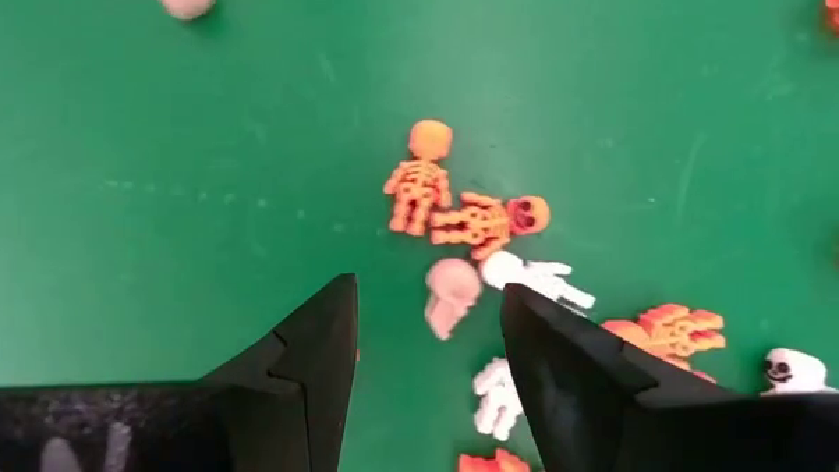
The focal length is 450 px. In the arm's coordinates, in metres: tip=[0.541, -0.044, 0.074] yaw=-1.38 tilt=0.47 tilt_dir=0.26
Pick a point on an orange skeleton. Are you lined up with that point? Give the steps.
Orange skeleton: at (416, 184)
Where the gripper would land: (433, 292)
Offset right in the picture ≈ -0.006 m
Offset up in the picture ≈ 0.034 m
Picture right, in the arm's axes = (cos(yaw), sin(yaw)) = (cos(-1.38), sin(-1.38)) = (0.190, -0.982)
Picture up, in the arm's axes = (-sin(yaw), cos(yaw)) = (0.982, 0.190)
Move = offset right * picture right + offset up * picture up = -0.006 * (0.190, -0.982) + 0.034 * (0.982, 0.190) = (0.032, 0.012) m
Target = tip + move = (0.541, -0.044) + (0.032, 0.012) = (0.573, -0.032) m
Distance to move = sqrt(0.032^2 + 0.012^2) = 0.034 m
Lined up (within 0.02 m)? 0.034 >= 0.02, so no
